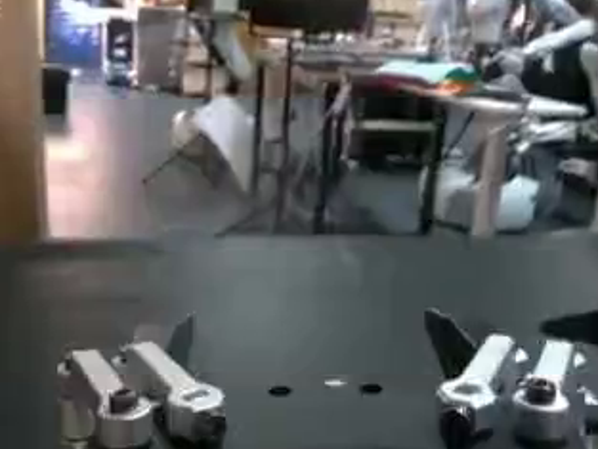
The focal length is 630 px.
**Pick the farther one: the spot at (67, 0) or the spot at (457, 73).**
The spot at (67, 0).

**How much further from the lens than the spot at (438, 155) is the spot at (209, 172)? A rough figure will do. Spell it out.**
One hundred twelve centimetres.

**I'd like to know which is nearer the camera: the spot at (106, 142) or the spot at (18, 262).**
The spot at (18, 262).

